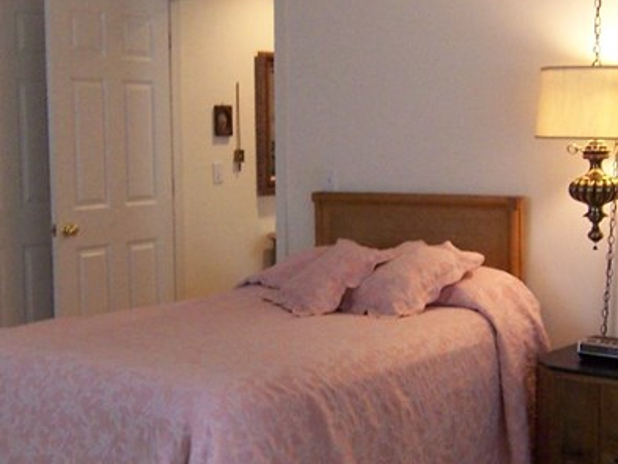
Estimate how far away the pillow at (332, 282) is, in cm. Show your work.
Endpoints: (272, 303), (385, 252)
Real size: about 50.2 cm
Apparent size = sqrt((385 - 272)^2 + (303 - 252)^2) = 124 px
Focal length: about 1070 px
Depth = focal length * real size / apparent size = 1070 * 50.2 / 124 = 433.2 cm
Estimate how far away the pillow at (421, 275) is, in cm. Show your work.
Endpoints: (342, 310), (483, 258)
Real size: about 58.0 cm
Apparent size = sqrt((483 - 342)^2 + (310 - 258)^2) = 150 px
Depth = focal length * real size / apparent size = 1070 * 58.0 / 150 = 413.7 cm
